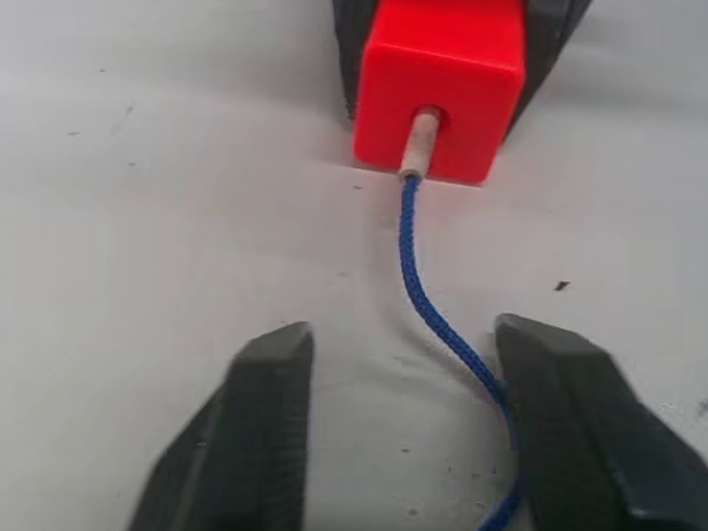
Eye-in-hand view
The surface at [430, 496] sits 87 mm from the camera.
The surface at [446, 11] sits 107 mm from the camera.
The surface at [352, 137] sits 127 mm from the camera.
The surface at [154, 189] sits 117 mm from the camera.
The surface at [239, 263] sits 108 mm from the camera.
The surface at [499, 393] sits 96 mm from the camera.
